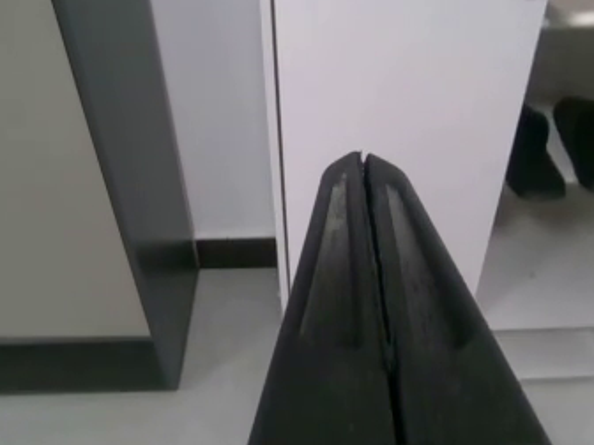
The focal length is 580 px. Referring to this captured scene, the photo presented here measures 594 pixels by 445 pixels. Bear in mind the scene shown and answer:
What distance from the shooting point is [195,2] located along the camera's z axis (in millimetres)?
740

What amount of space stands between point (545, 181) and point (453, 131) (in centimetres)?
16.5

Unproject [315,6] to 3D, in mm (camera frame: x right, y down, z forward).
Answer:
(14, -180, 479)

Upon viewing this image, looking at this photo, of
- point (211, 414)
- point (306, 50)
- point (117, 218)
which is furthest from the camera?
point (211, 414)

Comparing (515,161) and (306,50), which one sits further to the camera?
(515,161)

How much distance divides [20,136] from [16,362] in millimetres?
439

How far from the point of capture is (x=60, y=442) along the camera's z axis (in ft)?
2.72

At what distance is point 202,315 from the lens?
959 mm

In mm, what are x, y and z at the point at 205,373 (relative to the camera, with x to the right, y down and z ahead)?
(-138, 225, 895)

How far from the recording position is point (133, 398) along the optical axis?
2.842 feet

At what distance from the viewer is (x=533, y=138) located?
0.71 m

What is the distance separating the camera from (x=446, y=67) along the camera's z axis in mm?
520

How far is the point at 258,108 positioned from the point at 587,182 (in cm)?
44.0

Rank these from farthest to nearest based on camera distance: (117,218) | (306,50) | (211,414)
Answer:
(211,414), (117,218), (306,50)

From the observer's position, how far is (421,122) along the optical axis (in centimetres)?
55.9

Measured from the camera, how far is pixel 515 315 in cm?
78.7

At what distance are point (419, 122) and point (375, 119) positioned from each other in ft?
0.14

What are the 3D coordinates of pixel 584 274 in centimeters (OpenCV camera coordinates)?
(40.4, 7.3, 82.1)

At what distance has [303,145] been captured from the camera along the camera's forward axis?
0.57 meters

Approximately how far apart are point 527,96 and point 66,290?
2.167 feet

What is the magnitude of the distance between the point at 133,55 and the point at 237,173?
0.29 meters

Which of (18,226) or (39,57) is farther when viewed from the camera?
(18,226)

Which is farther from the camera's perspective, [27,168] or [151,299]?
[151,299]
